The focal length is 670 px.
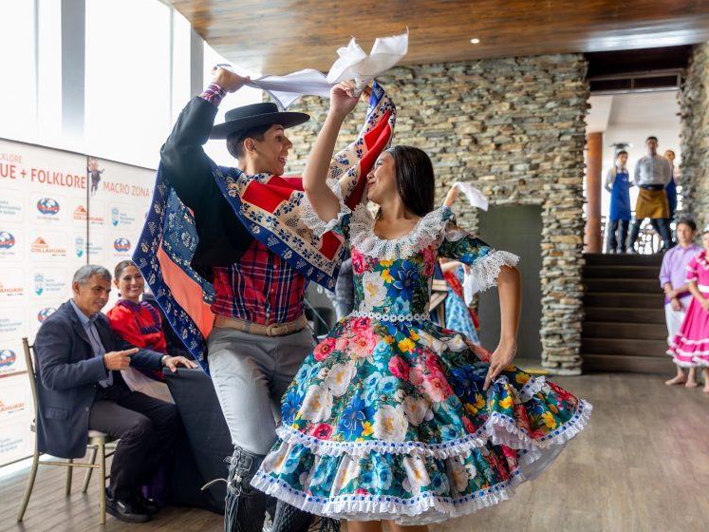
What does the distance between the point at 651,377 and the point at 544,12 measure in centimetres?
429

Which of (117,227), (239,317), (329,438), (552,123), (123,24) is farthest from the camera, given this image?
(552,123)

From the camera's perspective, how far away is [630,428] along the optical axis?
17.5ft

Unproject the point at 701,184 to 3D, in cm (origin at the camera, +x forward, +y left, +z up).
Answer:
(818, -418, 98)

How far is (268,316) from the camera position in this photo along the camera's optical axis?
202 centimetres

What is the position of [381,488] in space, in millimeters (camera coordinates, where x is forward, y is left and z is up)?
(1589, -63, -525)

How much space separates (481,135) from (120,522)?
655 cm

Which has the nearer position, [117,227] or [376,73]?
[376,73]

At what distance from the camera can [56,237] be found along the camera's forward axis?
4.35 meters

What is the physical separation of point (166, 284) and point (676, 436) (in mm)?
4406

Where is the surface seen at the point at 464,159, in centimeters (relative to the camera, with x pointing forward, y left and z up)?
(850, -139, 135)

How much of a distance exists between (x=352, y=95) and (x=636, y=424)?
15.1 ft

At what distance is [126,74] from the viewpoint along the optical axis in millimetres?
6199

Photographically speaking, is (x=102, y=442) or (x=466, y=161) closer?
(x=102, y=442)

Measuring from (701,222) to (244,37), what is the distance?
5.78 meters

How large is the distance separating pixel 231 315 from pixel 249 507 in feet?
1.83

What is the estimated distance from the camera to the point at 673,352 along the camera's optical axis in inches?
295

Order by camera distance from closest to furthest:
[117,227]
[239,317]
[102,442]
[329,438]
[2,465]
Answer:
[329,438], [239,317], [102,442], [2,465], [117,227]

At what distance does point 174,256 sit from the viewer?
2054 millimetres

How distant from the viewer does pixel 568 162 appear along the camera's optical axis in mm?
8176

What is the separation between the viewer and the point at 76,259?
4.54 metres

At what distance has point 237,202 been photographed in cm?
194

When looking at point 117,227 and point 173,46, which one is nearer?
point 117,227
